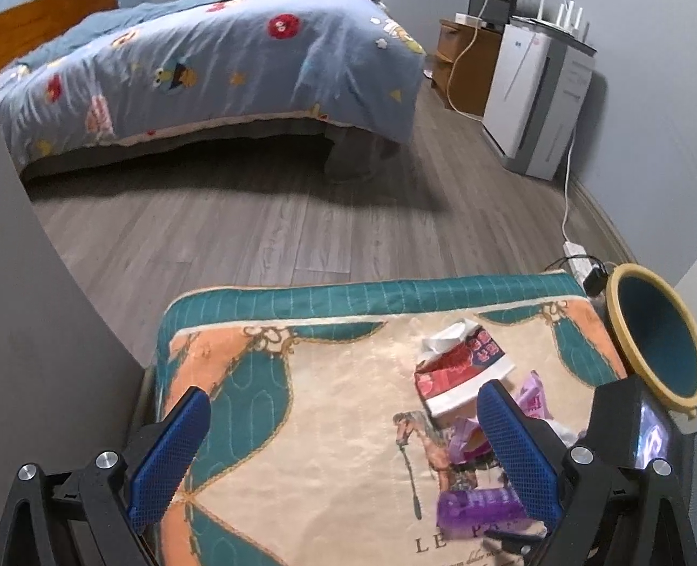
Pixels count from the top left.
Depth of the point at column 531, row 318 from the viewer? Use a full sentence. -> The point at column 531, row 318 has a depth from the camera of 34.5 centimeters.
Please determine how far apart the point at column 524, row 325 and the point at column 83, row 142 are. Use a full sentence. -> The real-world distance between the point at column 524, row 325 and the point at column 83, row 142 is approximately 128.2 centimeters.
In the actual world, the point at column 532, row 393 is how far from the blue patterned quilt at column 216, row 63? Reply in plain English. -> Straight-line distance, the point at column 532, row 393 to the blue patterned quilt at column 216, row 63: 94.8 centimeters.
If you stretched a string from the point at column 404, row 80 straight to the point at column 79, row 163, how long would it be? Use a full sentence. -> Taking depth into account, the point at column 404, row 80 and the point at column 79, row 163 are 112.8 centimeters apart.
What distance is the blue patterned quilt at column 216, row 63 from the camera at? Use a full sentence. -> The z-distance from the camera to the blue patterned quilt at column 216, row 63 is 68.0 centimeters.
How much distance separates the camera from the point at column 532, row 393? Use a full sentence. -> The range from the camera to the point at column 532, row 393 is 26.3 centimeters.
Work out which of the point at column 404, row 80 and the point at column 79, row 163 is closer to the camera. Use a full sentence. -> Of the two, the point at column 404, row 80 and the point at column 79, row 163, the one nearest the camera is the point at column 404, row 80.
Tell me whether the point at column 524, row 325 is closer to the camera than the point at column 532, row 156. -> Yep.
